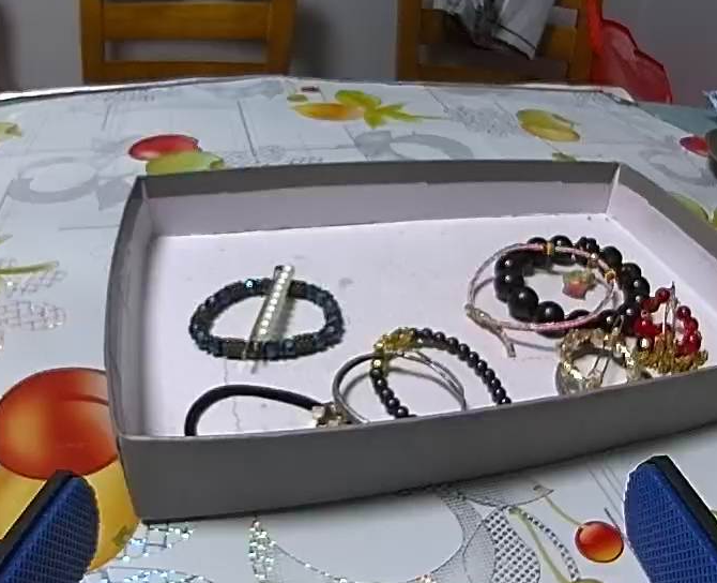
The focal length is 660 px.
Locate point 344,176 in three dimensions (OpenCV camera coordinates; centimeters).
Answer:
(-0.8, -6.2, 35.2)

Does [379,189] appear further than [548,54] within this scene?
No

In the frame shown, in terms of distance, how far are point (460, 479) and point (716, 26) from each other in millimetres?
1328

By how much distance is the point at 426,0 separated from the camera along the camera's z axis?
1166mm

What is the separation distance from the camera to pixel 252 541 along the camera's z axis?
0.189 metres

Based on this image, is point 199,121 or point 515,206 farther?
point 199,121

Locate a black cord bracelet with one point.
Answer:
(247, 406)

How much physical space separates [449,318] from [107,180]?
0.243 m

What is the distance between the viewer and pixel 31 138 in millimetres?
458

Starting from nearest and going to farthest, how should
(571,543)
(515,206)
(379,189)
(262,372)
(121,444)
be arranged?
(121,444)
(571,543)
(262,372)
(379,189)
(515,206)

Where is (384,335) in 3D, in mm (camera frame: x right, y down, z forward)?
(11, 19, 278)

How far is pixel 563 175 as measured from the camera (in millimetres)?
387

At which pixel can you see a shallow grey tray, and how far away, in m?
(451, 438), 0.196 m

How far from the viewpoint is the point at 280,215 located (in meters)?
0.352

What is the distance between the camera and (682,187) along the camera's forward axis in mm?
483

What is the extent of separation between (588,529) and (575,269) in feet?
0.575

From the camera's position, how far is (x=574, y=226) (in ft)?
1.271

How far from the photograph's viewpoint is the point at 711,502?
8.27 inches

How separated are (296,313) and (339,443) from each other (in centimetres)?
11.3

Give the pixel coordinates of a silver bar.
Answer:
(265, 317)
